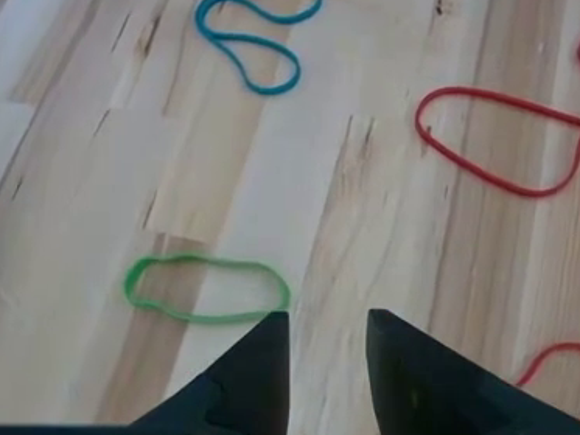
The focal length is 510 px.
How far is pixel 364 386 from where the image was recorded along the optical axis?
0.642 ft

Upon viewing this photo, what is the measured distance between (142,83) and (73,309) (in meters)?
0.127

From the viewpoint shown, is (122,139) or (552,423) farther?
(122,139)

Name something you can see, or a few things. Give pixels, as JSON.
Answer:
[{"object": "red band", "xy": [538, 117]}, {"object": "green band", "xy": [206, 289]}]

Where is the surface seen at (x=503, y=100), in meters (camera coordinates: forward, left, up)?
(0.234, -0.098, 0.054)

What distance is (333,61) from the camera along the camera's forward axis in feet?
0.857

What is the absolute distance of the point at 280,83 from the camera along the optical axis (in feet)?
0.860

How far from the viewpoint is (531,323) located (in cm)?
19.4

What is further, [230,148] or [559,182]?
[230,148]

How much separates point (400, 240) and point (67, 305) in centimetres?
15.6

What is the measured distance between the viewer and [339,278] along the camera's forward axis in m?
0.215

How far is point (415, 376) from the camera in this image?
0.076 metres

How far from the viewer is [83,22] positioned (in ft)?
1.007

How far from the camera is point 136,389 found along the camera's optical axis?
211 mm

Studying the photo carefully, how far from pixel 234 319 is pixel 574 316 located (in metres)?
0.136

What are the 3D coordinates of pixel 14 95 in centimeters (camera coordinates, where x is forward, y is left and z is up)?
(29.4, 16.0, 7.1)

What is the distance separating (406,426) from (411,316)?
126 mm

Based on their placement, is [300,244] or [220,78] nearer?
[300,244]
